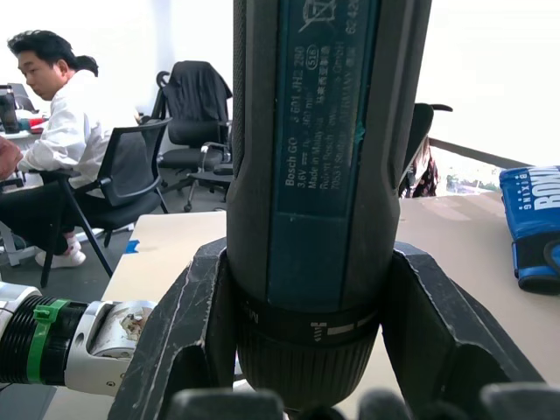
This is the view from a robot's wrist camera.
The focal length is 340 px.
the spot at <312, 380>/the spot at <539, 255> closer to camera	The spot at <312, 380>
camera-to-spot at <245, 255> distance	7.0 cm
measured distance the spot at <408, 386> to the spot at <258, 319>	3.3 cm
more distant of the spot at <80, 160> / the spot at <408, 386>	The spot at <80, 160>
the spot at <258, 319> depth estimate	7.3 cm
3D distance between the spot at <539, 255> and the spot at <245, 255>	51.0 cm
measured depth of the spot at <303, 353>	7.4 cm
